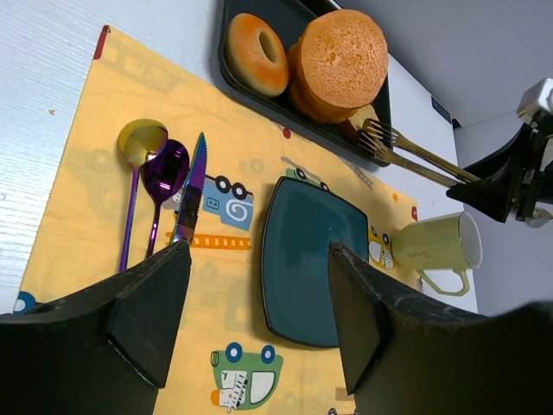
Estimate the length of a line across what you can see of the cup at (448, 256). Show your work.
Real span ≈ 11.3 cm
Opposite edges: (403, 266), (481, 249)
Apparent span = √((481 − 403)² + (266 − 249)²) = 80 px
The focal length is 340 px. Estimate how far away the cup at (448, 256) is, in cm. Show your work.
Depth = focal length × real span ÷ apparent span = 340 × 11.3 ÷ 80 = 48.0 cm
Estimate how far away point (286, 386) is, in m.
0.35
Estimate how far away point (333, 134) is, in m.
0.50
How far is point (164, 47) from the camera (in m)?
0.34
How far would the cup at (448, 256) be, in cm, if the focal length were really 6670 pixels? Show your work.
Depth = focal length × real span ÷ apparent span = 6670 × 11.3 ÷ 80 = 942.1 cm
